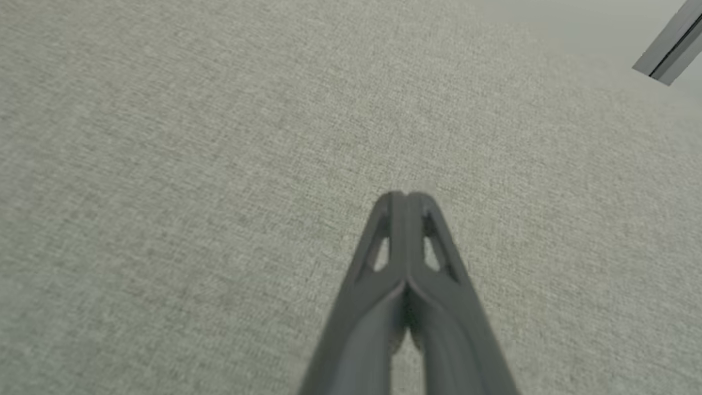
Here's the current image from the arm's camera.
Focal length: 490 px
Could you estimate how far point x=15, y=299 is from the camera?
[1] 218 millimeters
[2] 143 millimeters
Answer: 2
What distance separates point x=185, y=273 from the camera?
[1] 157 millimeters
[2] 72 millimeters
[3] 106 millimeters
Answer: 1
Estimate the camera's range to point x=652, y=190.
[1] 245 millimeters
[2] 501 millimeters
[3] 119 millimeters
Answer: 1
